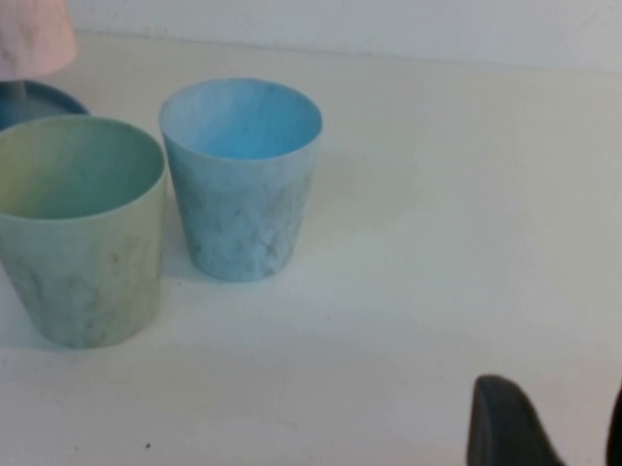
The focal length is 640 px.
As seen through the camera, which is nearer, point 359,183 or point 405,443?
point 405,443

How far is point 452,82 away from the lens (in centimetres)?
56.2

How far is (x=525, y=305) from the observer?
0.363 m

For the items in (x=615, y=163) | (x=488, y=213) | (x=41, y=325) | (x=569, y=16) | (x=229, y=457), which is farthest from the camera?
(x=569, y=16)

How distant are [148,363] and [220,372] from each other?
34mm

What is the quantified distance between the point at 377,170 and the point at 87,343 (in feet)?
0.757

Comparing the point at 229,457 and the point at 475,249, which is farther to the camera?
the point at 475,249

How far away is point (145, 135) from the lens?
30.3cm

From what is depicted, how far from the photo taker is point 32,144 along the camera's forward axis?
0.294 meters

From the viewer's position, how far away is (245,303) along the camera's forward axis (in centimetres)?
34.1

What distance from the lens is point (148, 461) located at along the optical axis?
0.269 metres

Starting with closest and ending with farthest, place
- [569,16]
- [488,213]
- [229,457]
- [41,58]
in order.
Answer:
[229,457], [41,58], [488,213], [569,16]

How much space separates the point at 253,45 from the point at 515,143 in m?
0.249

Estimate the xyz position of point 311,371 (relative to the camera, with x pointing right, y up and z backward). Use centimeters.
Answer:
(0.0, -6.8, -31.2)

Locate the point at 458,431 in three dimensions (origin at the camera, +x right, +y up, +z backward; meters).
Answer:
(0.069, -0.093, -0.295)

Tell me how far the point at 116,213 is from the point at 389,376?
153mm

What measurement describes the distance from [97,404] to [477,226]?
25.3 cm

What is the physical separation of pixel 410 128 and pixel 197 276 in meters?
0.226

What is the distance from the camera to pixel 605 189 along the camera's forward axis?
460 millimetres

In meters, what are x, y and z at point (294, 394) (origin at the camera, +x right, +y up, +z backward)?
(-0.008, -0.077, -0.301)

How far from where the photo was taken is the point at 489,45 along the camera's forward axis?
0.586 meters

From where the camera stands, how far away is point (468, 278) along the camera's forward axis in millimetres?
374

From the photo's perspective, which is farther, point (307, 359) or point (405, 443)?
point (307, 359)
